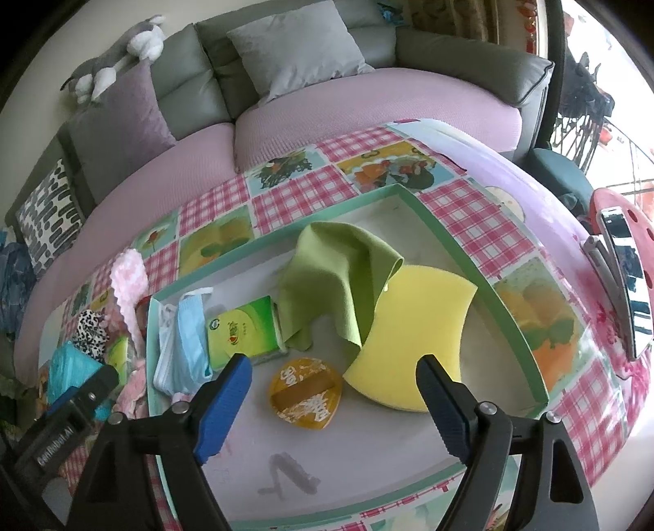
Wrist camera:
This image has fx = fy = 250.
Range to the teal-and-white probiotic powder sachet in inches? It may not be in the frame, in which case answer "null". null
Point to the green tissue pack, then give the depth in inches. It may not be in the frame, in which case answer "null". (245,331), 7.2 inches
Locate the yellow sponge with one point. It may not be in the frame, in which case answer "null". (413,335)
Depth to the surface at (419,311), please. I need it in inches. Around 6.0 inches.
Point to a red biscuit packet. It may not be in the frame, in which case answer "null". null
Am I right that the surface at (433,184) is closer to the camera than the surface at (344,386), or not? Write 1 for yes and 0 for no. 0
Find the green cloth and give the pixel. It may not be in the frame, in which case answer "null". (339,266)
